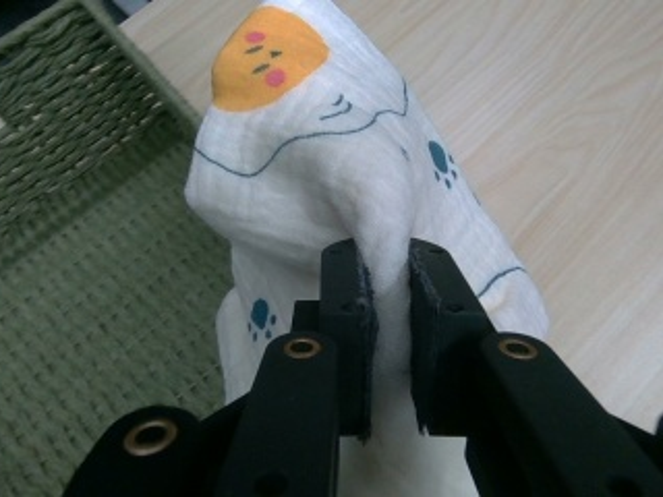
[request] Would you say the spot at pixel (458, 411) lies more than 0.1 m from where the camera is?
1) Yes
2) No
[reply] 2)
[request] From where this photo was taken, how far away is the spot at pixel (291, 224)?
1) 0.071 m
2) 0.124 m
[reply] 2)
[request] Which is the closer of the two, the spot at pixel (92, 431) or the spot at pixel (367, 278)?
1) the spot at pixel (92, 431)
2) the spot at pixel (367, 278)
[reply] 2)
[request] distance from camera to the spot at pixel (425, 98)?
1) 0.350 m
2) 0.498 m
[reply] 1)
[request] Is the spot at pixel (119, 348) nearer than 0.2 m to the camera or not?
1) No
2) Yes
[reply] 1)
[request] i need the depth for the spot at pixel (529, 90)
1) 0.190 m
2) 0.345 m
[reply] 2)
